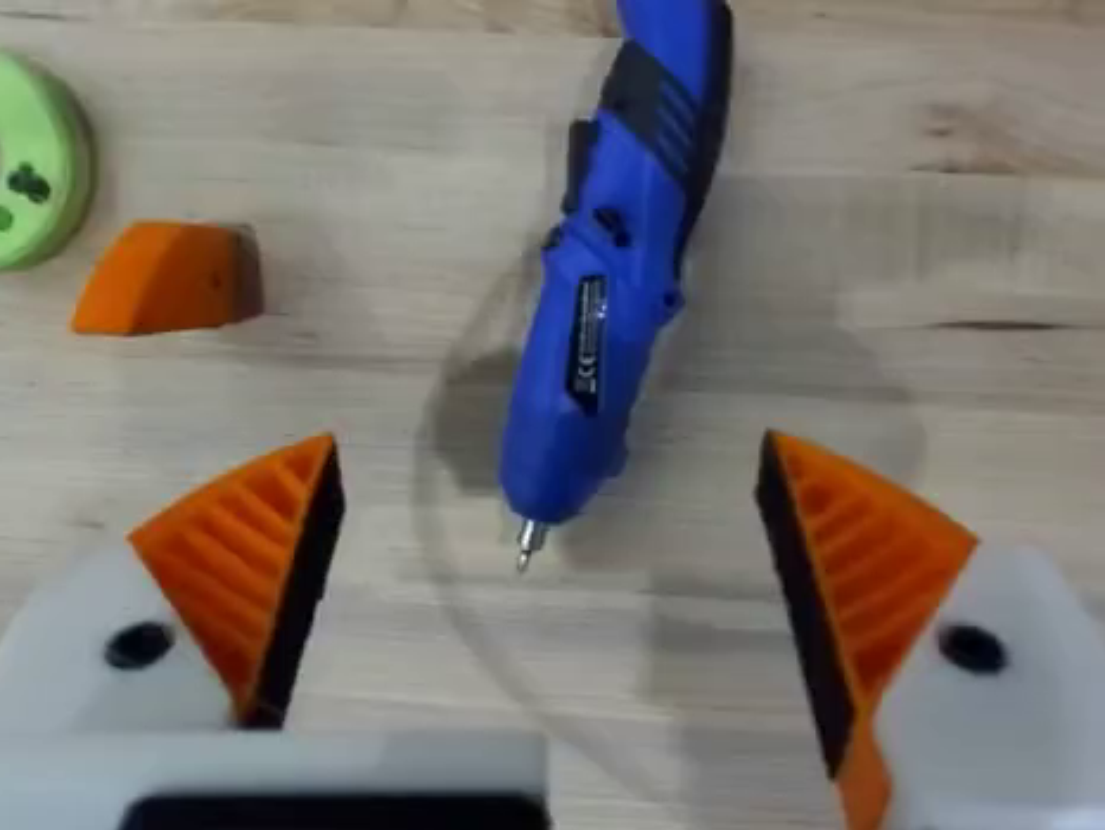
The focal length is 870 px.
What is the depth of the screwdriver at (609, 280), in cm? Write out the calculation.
Real size: about 5.2 cm
Edges: (542, 264), (680, 298)
Size in the image = sqrt((680 - 542)^2 + (298 - 264)^2) = 142 px
Depth = focal length * real size / size in the image = 870 * 5.2 / 142 = 31.9 cm
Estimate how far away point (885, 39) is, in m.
0.332
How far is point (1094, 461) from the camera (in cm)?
35.0
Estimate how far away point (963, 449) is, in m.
0.353
